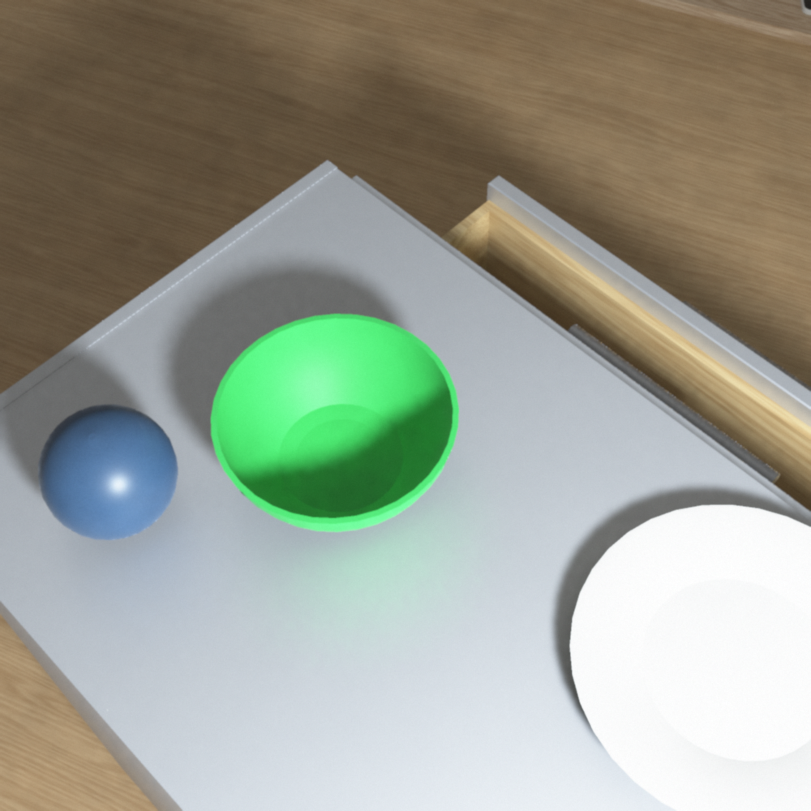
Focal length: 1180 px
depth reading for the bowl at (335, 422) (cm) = 63.9
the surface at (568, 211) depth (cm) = 143.6
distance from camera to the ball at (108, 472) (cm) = 55.7
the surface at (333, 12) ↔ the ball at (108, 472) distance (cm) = 123.1
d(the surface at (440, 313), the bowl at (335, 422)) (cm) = 9.5
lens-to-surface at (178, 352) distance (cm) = 67.1
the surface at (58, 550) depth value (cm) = 60.5
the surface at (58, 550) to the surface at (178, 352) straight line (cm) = 13.3
